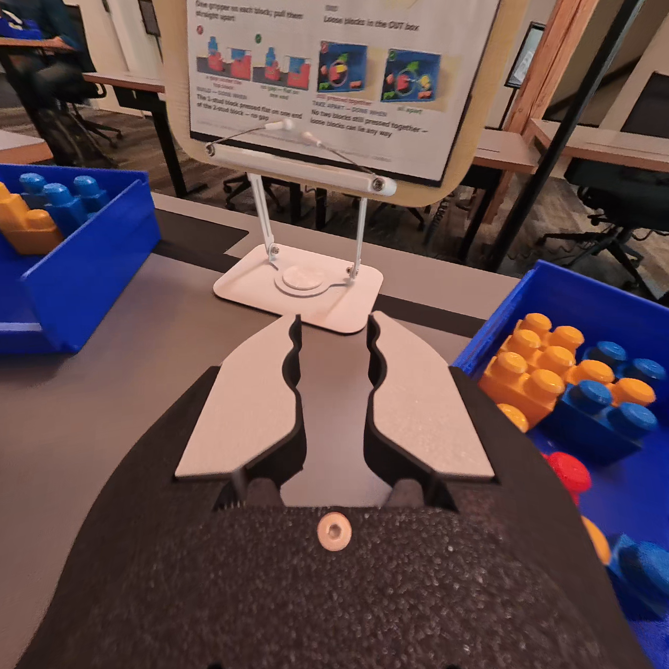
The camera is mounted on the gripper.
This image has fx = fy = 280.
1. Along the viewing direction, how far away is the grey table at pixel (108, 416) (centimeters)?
26.2
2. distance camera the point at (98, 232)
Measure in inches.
12.8
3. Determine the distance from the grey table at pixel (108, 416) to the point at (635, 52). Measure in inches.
272.9
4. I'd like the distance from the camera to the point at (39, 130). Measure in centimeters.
231.9
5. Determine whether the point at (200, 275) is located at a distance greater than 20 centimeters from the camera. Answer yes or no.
yes
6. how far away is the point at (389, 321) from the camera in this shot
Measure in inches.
4.6
